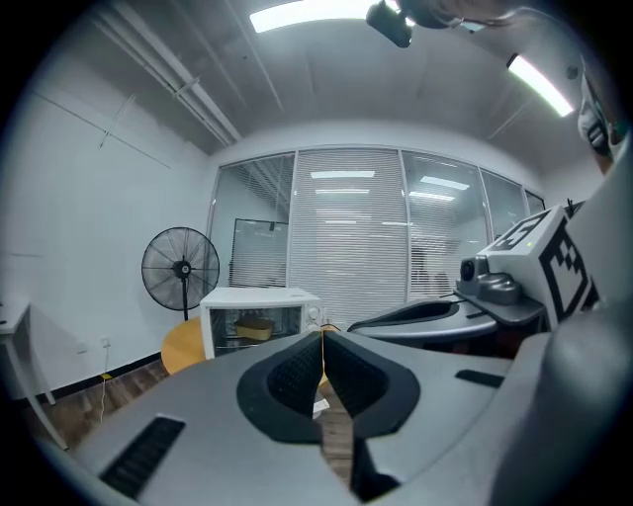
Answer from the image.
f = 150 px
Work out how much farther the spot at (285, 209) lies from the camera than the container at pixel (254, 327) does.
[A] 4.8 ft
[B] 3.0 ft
B
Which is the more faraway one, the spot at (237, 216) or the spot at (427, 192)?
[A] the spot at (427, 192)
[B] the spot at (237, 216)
B
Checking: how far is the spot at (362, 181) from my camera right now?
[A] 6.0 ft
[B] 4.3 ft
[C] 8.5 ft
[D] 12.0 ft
B
